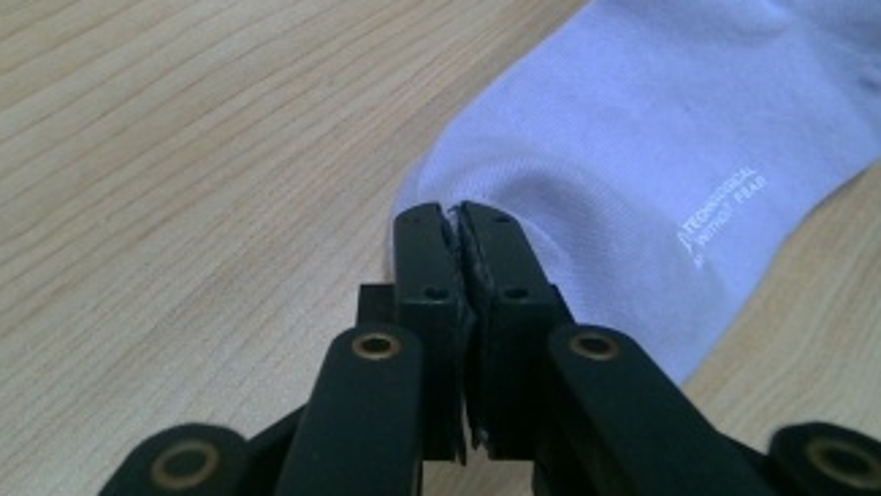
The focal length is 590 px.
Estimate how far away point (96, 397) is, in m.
0.126
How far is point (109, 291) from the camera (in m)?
0.136
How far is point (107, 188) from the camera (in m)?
0.147
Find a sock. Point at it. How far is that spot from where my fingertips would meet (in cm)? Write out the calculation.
Where the fingertips would meet: pixel (440, 259), depth ≈ 11.4 cm
Sock: pixel (730, 82), depth ≈ 16.4 cm
Forward = object depth - fingertip depth = 16.4 - 11.4 = 5.0 cm
Right of the fingertips ≈ 8.6 cm
Down from the fingertips ≈ -4.6 cm
Straight-line distance = √(forward² + right² + down²) = √(5.0² + 8.6² + (-4.6)²) = 11.0 cm
